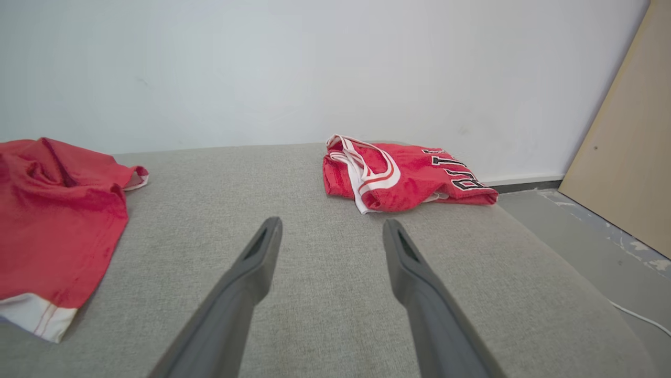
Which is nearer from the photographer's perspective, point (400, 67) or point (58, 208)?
point (58, 208)

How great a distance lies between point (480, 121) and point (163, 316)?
3.103 feet

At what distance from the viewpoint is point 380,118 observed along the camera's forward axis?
0.740m

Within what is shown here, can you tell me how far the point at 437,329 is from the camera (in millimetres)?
64

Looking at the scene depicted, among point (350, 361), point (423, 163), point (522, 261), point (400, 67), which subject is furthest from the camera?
point (400, 67)

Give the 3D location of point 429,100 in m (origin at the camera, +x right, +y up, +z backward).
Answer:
(0.284, 0.266, -0.746)

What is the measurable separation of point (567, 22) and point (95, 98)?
126.7 centimetres

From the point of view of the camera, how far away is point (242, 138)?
67.9cm

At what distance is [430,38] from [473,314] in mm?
680

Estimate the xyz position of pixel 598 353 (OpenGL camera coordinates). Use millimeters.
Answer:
(209, -128, -186)

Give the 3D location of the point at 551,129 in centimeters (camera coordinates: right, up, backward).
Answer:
(82.0, 22.8, -92.6)

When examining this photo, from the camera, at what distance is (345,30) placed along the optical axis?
589 millimetres

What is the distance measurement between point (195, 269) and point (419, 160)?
297 mm

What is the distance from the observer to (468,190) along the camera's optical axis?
32.2cm

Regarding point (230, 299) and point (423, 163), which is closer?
point (230, 299)

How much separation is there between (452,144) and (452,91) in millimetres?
182

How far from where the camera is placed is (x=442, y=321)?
65 mm

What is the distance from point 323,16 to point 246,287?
0.640 meters

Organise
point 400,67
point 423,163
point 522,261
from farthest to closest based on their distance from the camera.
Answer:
point 400,67, point 423,163, point 522,261

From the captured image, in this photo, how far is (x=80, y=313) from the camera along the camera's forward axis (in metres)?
0.174

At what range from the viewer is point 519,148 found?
3.087 feet

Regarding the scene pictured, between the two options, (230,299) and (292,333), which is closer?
(230,299)

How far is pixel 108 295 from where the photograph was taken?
18.7cm
